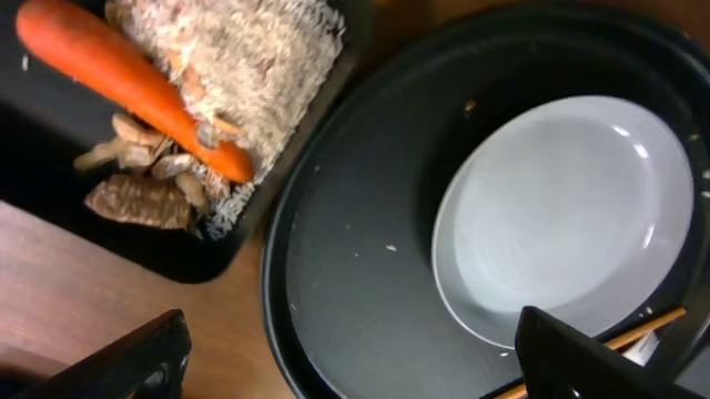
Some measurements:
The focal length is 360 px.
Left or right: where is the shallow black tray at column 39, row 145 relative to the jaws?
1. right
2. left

2. left

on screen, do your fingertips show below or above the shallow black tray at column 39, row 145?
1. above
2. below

2. below

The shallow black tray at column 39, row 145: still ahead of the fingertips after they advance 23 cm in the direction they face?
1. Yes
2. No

2. No

